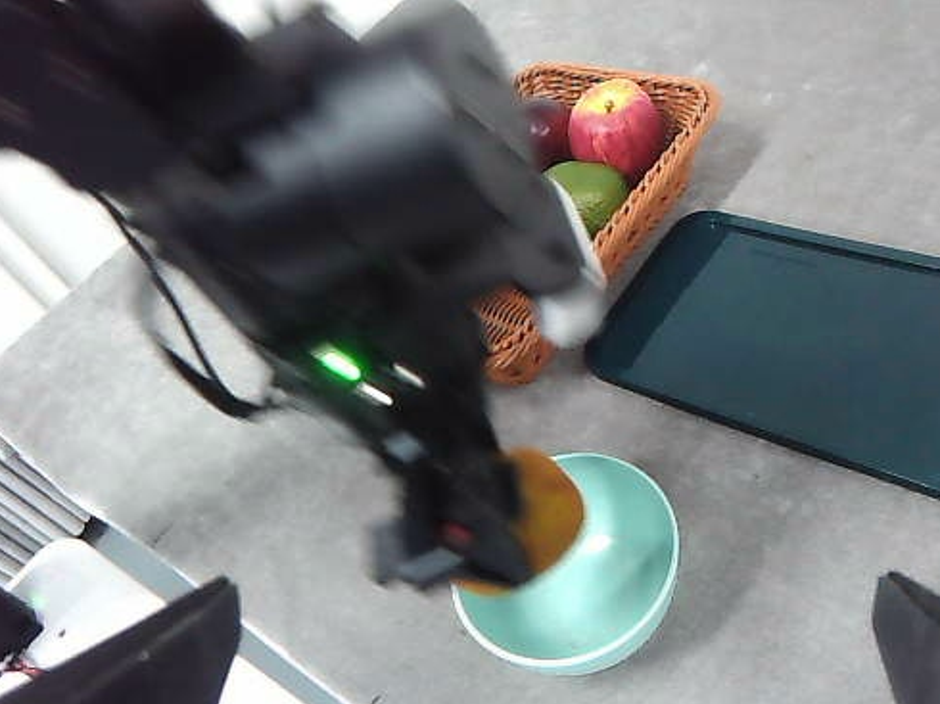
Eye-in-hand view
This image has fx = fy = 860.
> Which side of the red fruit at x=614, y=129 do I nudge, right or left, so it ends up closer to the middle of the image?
right
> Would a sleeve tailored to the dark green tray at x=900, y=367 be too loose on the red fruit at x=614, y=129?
yes
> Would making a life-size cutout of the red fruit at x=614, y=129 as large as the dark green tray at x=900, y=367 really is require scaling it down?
no
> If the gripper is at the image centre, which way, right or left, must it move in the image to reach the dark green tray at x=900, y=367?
right
